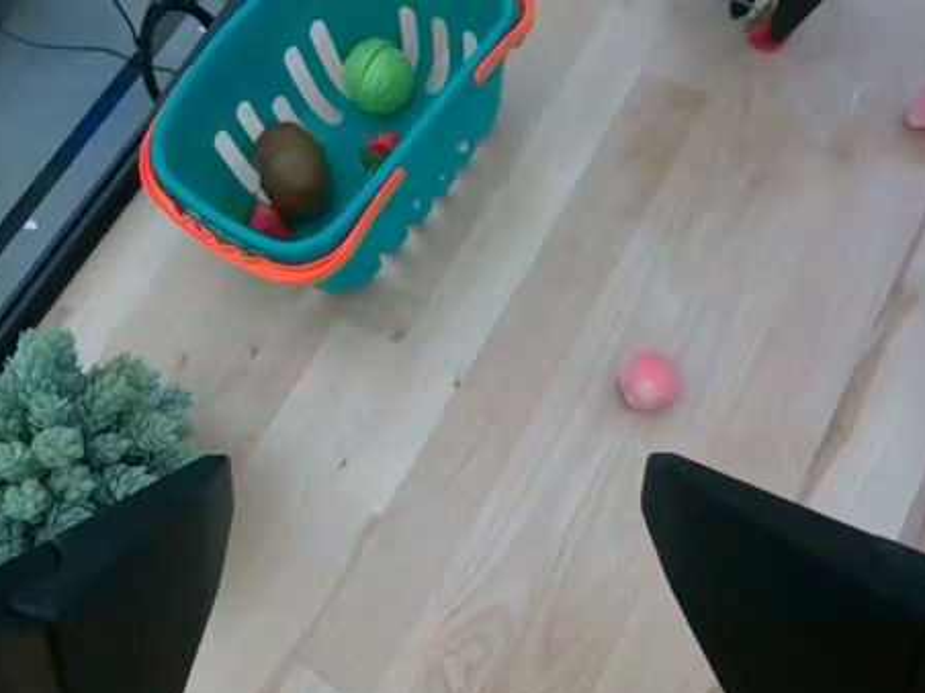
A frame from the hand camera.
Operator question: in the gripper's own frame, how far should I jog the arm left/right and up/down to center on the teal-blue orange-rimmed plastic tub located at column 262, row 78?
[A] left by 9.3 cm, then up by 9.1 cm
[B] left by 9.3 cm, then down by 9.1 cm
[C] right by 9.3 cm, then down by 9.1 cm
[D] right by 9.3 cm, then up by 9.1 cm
A

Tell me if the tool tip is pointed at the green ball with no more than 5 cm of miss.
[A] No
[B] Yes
A

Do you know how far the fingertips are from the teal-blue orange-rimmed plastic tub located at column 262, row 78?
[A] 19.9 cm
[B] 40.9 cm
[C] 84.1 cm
B

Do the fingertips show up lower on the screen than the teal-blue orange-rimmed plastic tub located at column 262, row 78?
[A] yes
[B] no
A

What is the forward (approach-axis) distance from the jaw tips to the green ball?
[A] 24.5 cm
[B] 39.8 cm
B

